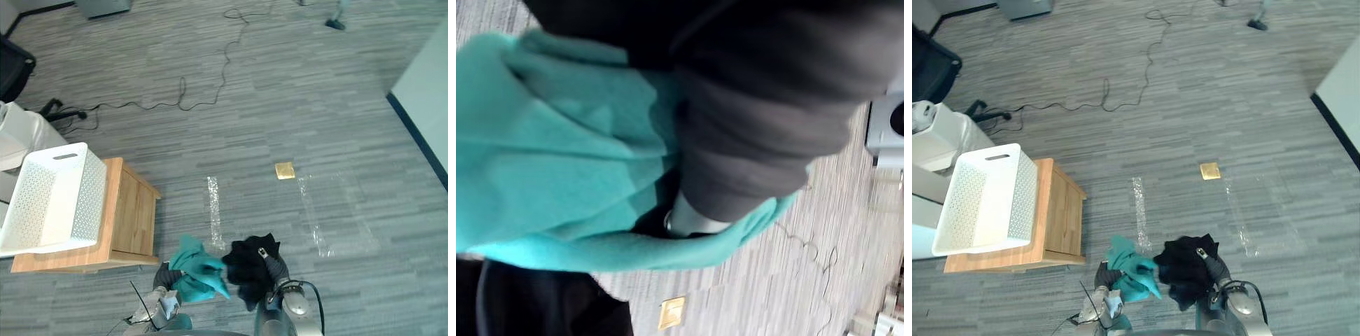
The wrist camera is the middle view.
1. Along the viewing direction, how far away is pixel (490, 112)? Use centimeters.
About 7.0 cm from the camera.
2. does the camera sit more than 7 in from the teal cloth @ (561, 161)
no
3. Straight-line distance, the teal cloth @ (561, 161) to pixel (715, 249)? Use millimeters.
Roughly 66 mm in a straight line.
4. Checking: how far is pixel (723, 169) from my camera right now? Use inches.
Pixel (723, 169) sits about 2.6 in away.
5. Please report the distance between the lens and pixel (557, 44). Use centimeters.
Maybe 7.0 cm.
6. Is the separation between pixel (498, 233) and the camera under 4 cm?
no
